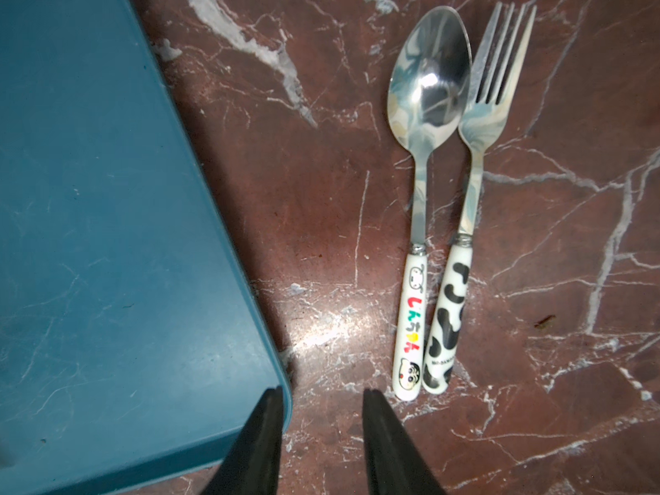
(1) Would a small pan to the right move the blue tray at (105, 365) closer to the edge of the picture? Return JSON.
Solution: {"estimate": "yes"}
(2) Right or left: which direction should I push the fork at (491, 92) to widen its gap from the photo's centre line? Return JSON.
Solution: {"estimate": "right"}
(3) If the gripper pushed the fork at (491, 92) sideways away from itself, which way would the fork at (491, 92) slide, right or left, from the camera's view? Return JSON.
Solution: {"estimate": "right"}
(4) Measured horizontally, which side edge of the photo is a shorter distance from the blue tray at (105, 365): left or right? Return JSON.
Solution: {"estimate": "left"}
